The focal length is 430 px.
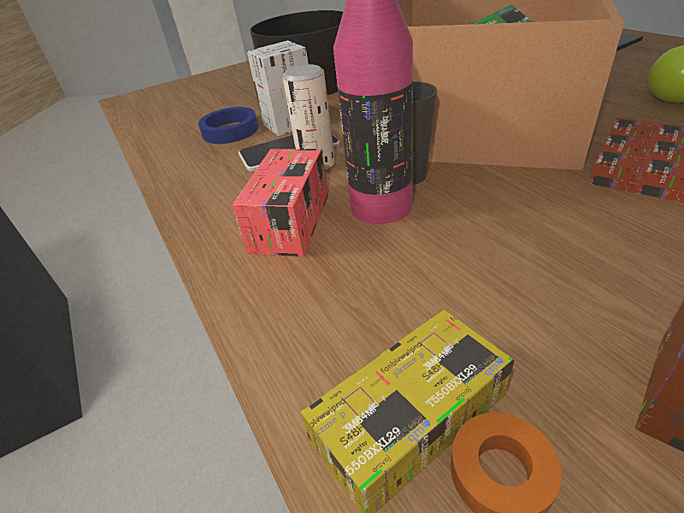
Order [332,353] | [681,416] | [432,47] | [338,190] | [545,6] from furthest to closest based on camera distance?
[545,6] > [338,190] > [432,47] > [332,353] > [681,416]

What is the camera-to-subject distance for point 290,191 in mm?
452

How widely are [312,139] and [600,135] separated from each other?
407 mm

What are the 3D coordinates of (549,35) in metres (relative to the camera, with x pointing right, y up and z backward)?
(0.224, 0.239, -0.467)

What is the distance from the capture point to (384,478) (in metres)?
0.252

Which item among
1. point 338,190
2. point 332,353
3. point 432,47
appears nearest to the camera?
point 332,353

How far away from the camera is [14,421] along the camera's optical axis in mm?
1218

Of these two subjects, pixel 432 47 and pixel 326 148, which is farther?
pixel 326 148

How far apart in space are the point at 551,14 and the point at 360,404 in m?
0.812

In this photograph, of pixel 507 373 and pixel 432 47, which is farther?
pixel 432 47

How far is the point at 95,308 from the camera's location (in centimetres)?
171.2

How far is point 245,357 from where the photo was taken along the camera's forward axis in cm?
37.5

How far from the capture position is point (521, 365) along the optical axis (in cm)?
34.2

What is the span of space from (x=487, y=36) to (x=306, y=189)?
267mm

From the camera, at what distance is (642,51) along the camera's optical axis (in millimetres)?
853

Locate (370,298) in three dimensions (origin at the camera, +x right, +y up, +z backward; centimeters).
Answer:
(2.7, -4.0, -41.4)

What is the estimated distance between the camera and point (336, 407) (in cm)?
28.2

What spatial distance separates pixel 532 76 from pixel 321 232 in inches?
11.90

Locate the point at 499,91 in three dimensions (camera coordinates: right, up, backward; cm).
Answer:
(18.9, 19.7, -51.9)

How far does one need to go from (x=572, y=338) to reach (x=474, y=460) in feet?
0.489

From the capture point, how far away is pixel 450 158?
59.3 centimetres

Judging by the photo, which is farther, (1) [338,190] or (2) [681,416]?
(1) [338,190]

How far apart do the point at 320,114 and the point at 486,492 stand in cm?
45.7
